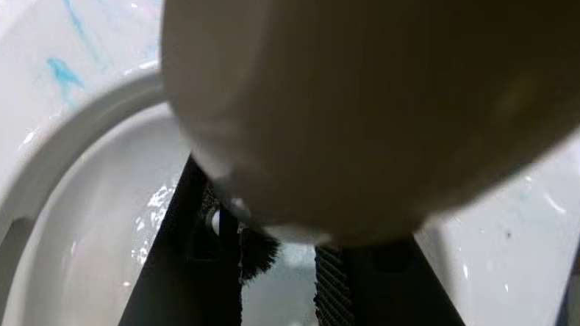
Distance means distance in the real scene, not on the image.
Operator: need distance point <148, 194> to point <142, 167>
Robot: 31 mm
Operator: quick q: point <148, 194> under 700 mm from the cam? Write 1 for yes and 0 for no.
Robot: 1
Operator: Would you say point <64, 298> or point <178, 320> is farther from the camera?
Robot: point <64, 298>
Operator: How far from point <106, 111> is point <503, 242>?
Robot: 259 mm
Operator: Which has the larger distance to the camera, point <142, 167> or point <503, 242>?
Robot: point <142, 167>
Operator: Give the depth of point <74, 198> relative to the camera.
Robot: 338 mm
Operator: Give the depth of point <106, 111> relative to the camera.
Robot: 303 mm
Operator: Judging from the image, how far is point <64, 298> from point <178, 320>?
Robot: 330 mm
